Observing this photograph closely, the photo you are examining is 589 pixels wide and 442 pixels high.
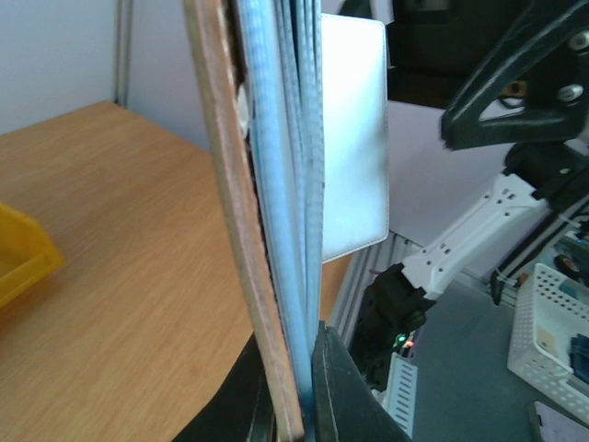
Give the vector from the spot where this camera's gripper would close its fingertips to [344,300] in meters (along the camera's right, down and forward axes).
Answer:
(0.096, 0.116, 0.562)

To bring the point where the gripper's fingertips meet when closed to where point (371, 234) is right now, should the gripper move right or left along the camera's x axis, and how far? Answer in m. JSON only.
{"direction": "right", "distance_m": 0.035}

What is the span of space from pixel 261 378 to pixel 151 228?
0.613 m

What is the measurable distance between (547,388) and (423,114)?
53.2 centimetres

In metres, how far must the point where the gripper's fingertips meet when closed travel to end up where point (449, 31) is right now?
0.183

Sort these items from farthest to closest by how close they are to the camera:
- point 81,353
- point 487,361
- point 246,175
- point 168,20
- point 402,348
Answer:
point 168,20 > point 487,361 > point 402,348 > point 81,353 > point 246,175

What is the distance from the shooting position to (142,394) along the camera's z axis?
1.424 ft

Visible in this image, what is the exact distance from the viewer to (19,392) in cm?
39.6

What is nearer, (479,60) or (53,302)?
(479,60)

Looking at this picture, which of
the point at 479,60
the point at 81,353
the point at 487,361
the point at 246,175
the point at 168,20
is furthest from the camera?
the point at 168,20

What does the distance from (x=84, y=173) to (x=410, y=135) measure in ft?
2.094

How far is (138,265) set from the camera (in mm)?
567

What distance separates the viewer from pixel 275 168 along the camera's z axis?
2.58 inches

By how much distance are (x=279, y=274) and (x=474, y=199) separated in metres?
0.777

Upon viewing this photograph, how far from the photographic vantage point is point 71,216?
23.37 inches

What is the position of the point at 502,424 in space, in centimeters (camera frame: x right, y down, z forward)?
(33.5, 32.7, 56.5)

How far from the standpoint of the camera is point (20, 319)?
451mm

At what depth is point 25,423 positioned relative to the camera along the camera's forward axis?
0.378 m

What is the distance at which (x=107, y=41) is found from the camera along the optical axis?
2.646ft

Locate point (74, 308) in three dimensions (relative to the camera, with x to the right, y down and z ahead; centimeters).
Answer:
(-29.4, 12.3, 48.3)

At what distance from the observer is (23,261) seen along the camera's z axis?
0.501m

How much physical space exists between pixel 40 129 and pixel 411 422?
86.2cm

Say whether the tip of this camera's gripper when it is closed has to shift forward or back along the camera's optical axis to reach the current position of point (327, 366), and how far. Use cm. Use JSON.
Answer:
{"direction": "back", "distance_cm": 2.4}

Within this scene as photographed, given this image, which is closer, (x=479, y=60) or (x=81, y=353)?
(x=479, y=60)

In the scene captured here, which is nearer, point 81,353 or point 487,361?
point 81,353

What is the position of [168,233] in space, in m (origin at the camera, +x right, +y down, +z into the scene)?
(-0.217, 0.027, 0.636)

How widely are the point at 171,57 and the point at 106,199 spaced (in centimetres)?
36.9
